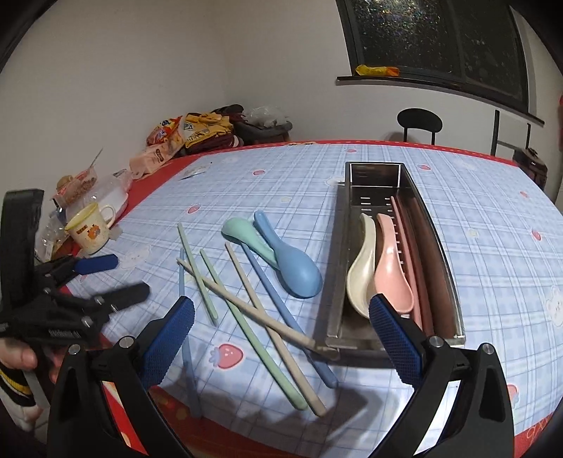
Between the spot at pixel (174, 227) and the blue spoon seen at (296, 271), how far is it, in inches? Straight line: 9.9 inches.
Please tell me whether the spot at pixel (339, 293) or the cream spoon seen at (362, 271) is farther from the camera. The cream spoon seen at (362, 271), it's more distant.
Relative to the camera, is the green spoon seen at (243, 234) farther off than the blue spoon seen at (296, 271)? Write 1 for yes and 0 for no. 1
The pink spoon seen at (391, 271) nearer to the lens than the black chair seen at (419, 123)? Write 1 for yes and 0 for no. 1
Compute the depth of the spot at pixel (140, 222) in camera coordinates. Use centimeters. That's 39.2 centimeters.
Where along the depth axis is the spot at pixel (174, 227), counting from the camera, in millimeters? It's about 345 millimeters away.
